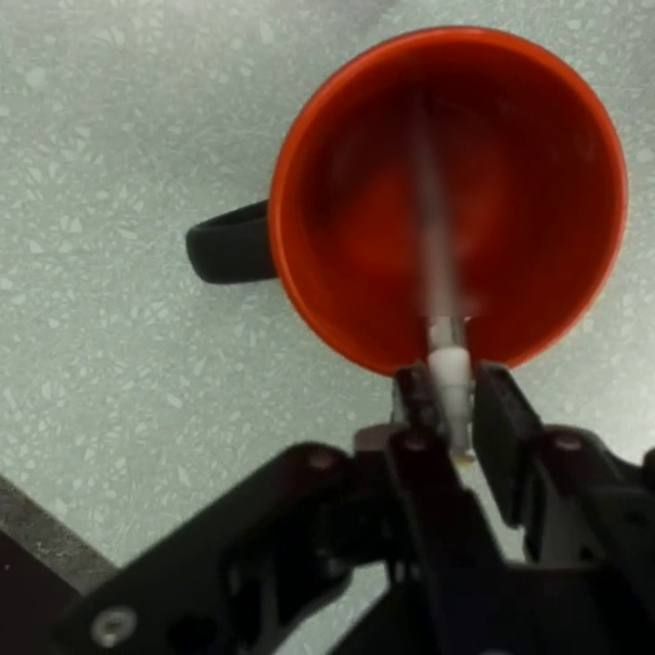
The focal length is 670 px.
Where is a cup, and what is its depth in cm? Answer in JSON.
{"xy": [521, 125], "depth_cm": 20.0}
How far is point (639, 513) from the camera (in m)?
0.10
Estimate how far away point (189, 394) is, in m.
0.28
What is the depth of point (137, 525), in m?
0.29
